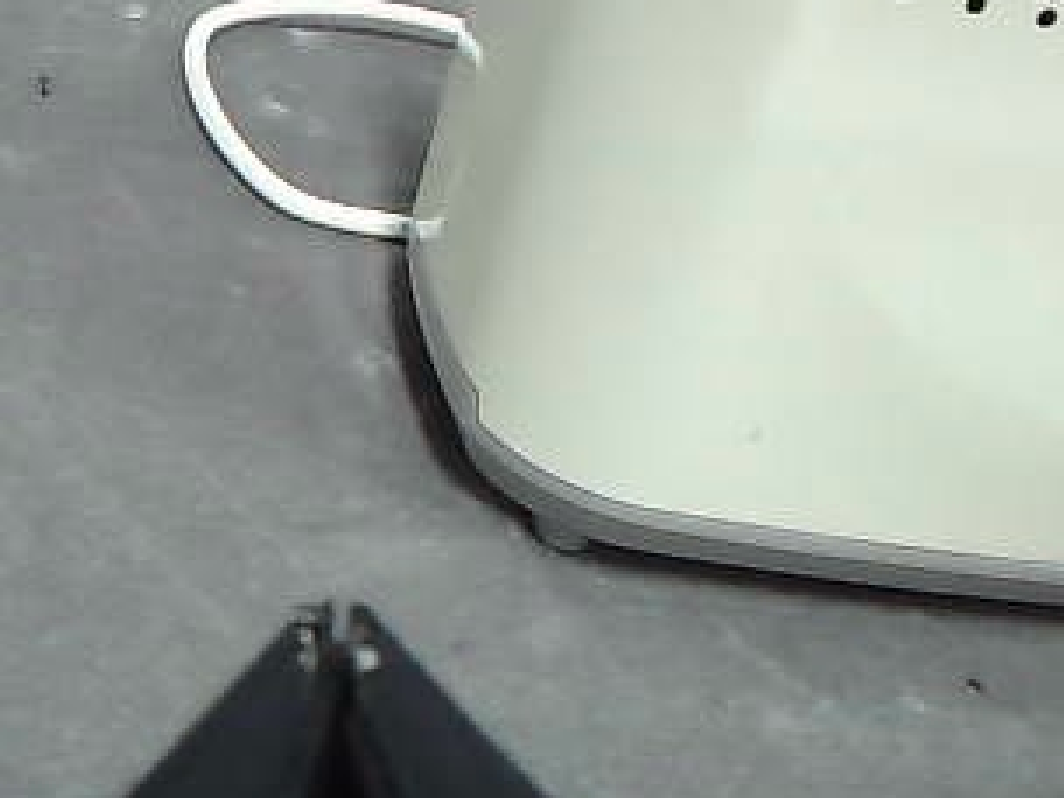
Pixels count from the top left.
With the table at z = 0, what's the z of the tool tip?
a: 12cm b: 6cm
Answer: a
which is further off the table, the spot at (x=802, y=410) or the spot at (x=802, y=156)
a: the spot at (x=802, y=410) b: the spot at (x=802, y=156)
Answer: b
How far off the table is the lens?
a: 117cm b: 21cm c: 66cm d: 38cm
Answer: b
